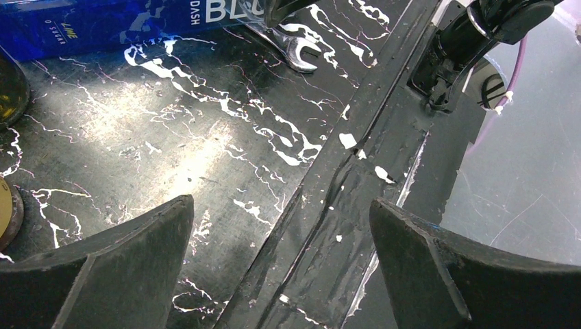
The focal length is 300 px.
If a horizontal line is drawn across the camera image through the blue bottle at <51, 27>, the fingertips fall below it.
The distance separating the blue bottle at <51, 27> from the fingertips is 0.25 m.
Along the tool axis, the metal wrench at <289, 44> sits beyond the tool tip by 0.24 m.
